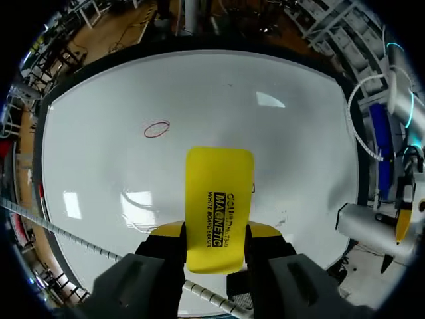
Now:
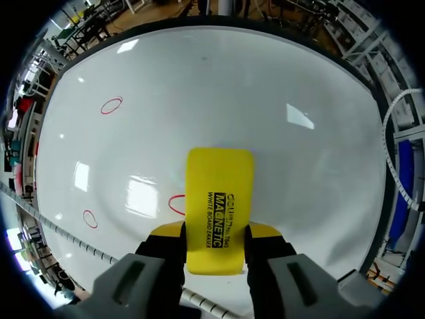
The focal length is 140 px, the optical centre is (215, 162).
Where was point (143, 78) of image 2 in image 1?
[183, 102]
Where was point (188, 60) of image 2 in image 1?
[216, 86]
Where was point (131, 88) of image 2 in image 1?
[174, 111]
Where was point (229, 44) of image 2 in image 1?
[240, 70]
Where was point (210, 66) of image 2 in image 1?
[234, 91]
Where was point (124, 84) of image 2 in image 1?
[163, 108]
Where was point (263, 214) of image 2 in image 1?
[286, 180]
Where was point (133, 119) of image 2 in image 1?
[190, 138]
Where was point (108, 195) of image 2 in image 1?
[180, 202]
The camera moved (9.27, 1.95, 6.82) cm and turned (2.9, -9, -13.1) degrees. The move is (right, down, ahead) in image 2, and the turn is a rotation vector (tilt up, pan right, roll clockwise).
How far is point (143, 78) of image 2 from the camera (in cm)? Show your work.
In image 1: (183, 102)
Lens distortion: too large to triangulate
Estimated depth ≈ 13.5 cm
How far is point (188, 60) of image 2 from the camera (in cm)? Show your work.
In image 1: (216, 86)
Lens distortion: too large to triangulate
Estimated depth ≈ 13.5 cm
